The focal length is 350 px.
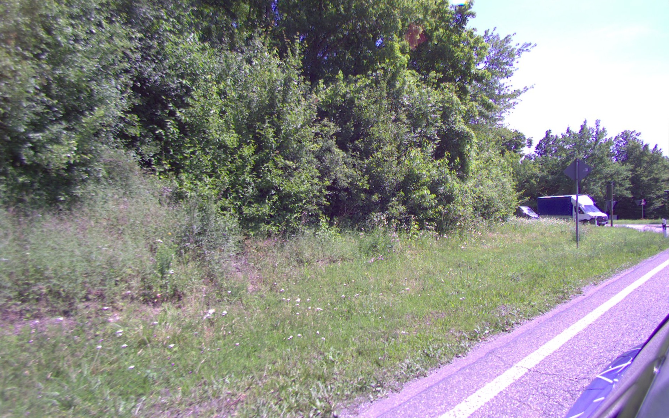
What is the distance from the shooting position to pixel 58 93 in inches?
204

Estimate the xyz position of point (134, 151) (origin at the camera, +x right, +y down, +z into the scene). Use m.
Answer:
(-3.88, -1.02, 6.85)

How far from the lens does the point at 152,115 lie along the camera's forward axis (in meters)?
7.52

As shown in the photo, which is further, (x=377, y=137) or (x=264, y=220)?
(x=377, y=137)

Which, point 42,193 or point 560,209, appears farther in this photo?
point 560,209

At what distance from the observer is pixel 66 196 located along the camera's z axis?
4946 mm

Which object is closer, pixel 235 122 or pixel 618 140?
pixel 235 122

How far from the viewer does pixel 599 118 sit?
55.3 m

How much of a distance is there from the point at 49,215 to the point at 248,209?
9.69 ft

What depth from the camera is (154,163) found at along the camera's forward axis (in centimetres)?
747

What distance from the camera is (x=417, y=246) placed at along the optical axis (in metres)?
9.09

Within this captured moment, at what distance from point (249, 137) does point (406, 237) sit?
5.12 meters

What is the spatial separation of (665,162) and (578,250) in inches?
2501

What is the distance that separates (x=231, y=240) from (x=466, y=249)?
22.5 ft

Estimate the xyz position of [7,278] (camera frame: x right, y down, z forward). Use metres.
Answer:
(-3.38, 0.74, 3.62)

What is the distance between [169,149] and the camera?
292 inches

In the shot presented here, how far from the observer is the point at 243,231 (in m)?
6.49

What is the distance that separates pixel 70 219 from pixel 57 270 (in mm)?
1148

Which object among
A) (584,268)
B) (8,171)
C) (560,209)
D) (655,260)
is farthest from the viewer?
(560,209)

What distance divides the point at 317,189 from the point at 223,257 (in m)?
3.08

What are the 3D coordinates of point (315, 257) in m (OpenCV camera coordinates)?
(-0.30, 1.04, 7.09)

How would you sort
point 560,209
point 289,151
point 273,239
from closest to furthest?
point 273,239 < point 289,151 < point 560,209

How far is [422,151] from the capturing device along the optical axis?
1167 cm
